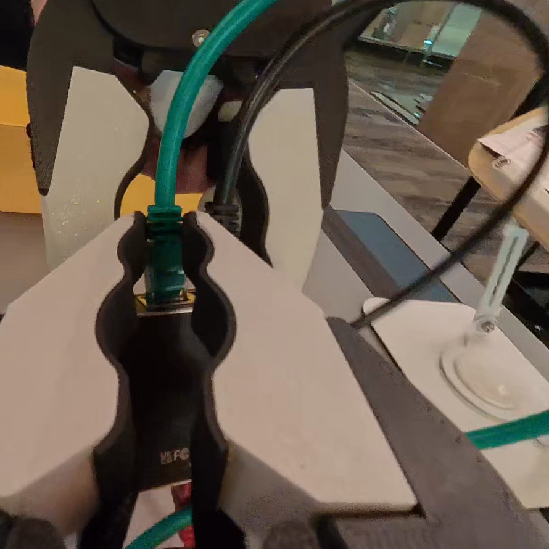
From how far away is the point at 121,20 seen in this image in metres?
0.141

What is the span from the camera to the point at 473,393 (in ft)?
1.649

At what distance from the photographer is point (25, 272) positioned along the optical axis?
40.5cm

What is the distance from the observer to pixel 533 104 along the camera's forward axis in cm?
176.0

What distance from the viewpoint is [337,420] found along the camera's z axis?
79 mm

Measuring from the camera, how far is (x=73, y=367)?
0.255ft

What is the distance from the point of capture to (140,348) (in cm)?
13.5

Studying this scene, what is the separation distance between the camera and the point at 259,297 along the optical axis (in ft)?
0.335
